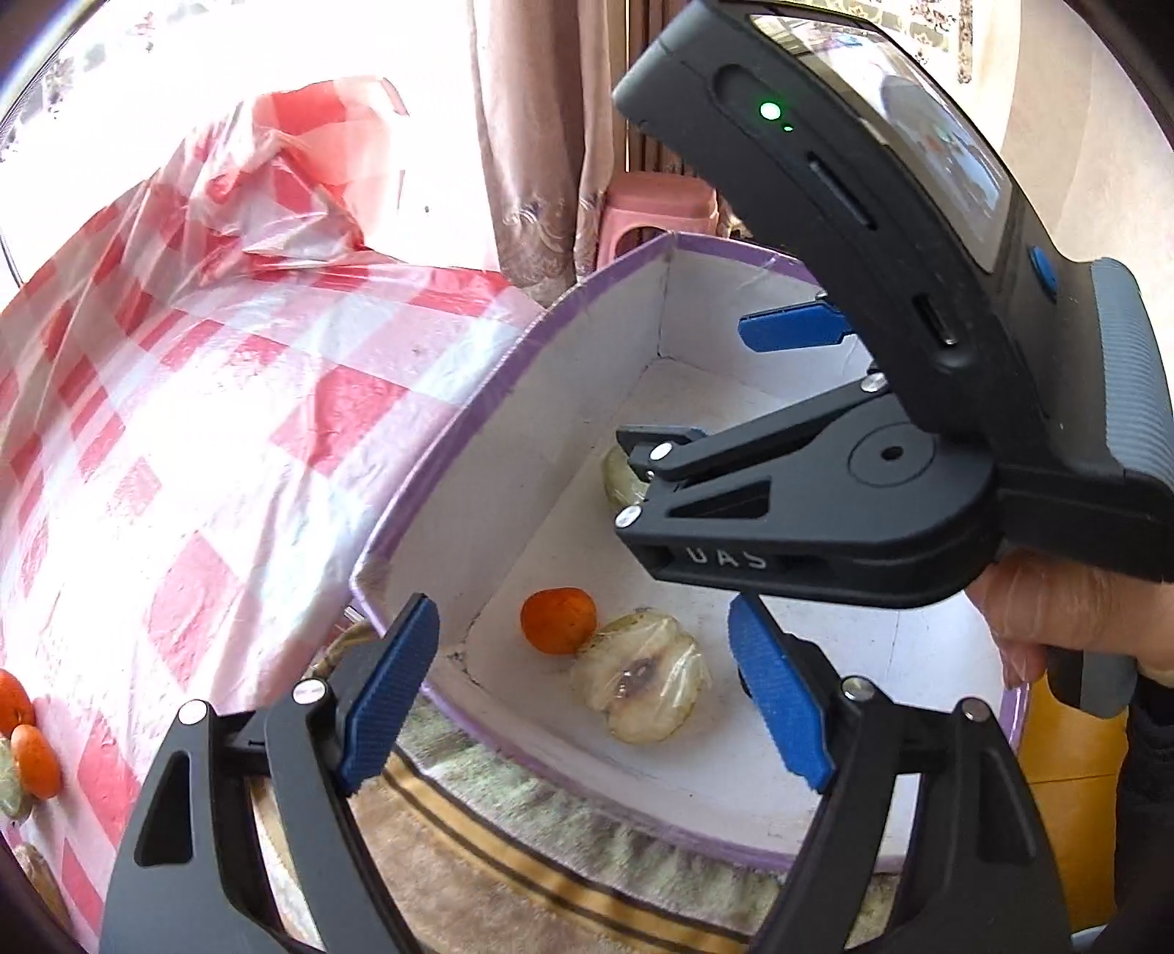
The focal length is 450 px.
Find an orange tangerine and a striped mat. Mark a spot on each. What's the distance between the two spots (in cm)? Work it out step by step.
Orange tangerine: pixel (558, 618), depth ≈ 21.4 cm
Striped mat: pixel (513, 844), depth ≈ 10.0 cm
Difference in the image plane ≈ 4.0 cm
Depth difference = 21.4 - 10.0 = 11.4 cm
Straight-line distance = √(difference in the image plane² + depth difference²) = √(4.0² + 11.4²) = 12.1 cm
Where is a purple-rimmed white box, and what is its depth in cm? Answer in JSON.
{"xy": [469, 434], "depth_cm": 18.0}
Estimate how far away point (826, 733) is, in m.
0.063
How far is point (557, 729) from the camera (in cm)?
20.5
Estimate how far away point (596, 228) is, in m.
0.990
